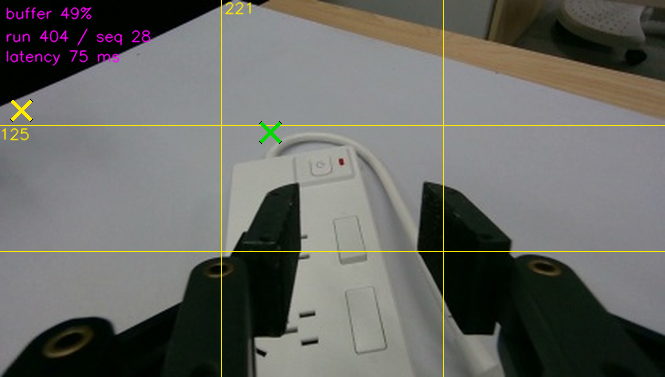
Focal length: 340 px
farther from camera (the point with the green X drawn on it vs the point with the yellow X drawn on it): point with the yellow X drawn on it
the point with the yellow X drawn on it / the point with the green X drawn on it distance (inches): 11.4
